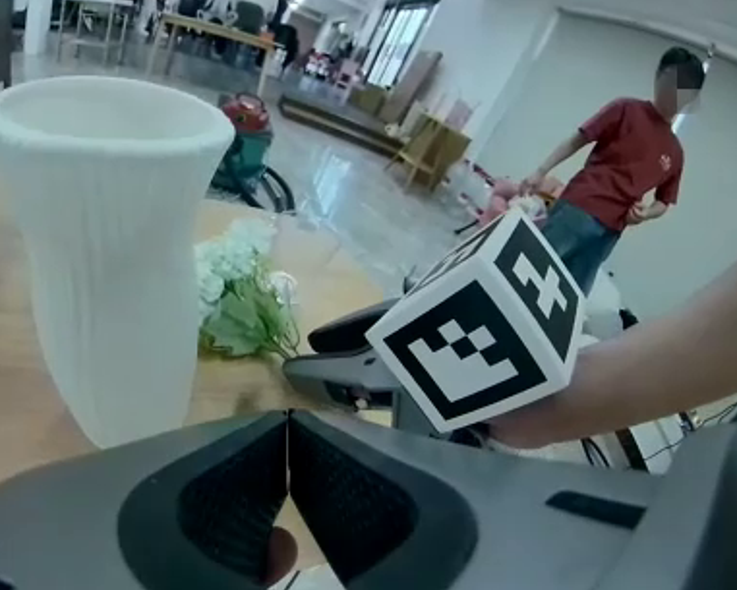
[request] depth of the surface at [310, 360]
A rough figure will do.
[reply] 0.21 m from the camera.
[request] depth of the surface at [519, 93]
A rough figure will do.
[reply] 2.80 m from the camera.
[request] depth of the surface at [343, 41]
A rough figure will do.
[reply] 5.05 m from the camera.
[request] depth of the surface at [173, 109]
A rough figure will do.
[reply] 0.08 m from the camera.
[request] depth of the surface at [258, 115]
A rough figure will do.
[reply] 1.09 m from the camera.
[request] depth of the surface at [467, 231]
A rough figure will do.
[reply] 2.65 m from the camera.
